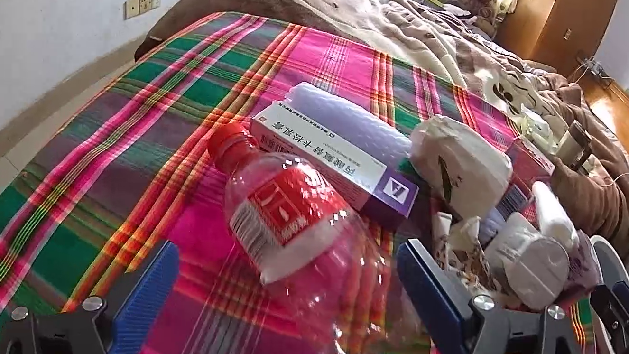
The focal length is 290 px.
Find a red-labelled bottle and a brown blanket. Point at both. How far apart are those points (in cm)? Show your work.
Red-labelled bottle: pixel (312, 250), depth ~ 11.5 cm
Brown blanket: pixel (328, 0), depth ~ 69.8 cm
Offset across the image ~ 47.8 cm
Depth offset = 69.8 - 11.5 = 58.3 cm
Straight-line distance = sqrt(offset across the image**2 + depth offset**2) = sqrt(47.8**2 + 58.3**2) = 75.4 cm
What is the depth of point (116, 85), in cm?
24.3
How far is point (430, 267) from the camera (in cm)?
8.4
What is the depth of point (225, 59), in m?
0.31
